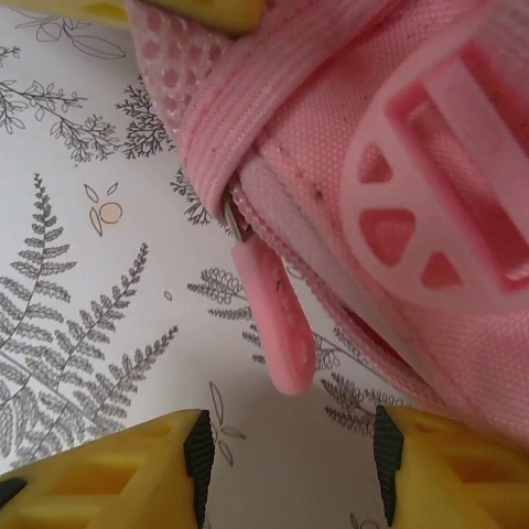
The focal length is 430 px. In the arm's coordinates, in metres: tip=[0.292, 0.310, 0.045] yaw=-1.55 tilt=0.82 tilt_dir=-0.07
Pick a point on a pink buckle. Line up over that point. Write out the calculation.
Pink buckle: at (445, 247)
Spot straight below the gripper: (283, 429)
Gap right in the image ≈ 0.014 m
Gap up in the image ≈ 0.020 m
Image right, in the arm's axes = (cos(yaw), sin(yaw)) = (cos(-1.55), sin(-1.55)) = (0.021, -1.000)
Image up, in the arm's axes = (-sin(yaw), cos(yaw)) = (1.000, 0.021)
Move = gap right * image right + gap up * image up = 0.014 * (0.021, -1.000) + 0.020 * (1.000, 0.021) = (0.020, -0.014) m
New position = tip + move = (0.292, 0.310) + (0.020, -0.014) = (0.312, 0.296) m
Length of the move = sqrt(0.020^2 + (-0.014)^2) = 0.024 m
Already lined up (within 0.02 m)? 0.024 >= 0.02, so no
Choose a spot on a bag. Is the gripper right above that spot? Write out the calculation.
Bag: at (431, 154)
Spot straight below the gripper: (283, 429)
Gap right in the image ≈ 0.013 m
Gap up in the image ≈ 0.031 m
Image right, in the arm's axes = (cos(yaw), sin(yaw)) = (cos(-1.55), sin(-1.55)) = (0.021, -1.000)
Image up, in the arm's axes = (-sin(yaw), cos(yaw)) = (1.000, 0.021)
Move = gap right * image right + gap up * image up = 0.013 * (0.021, -1.000) + 0.031 * (1.000, 0.021) = (0.031, -0.012) m
New position = tip + move = (0.292, 0.310) + (0.031, -0.012) = (0.323, 0.298) m
Length of the move = sqrt(0.031^2 + (-0.012)^2) = 0.033 m
Lined up (within 0.02 m)? 0.033 >= 0.02, so no
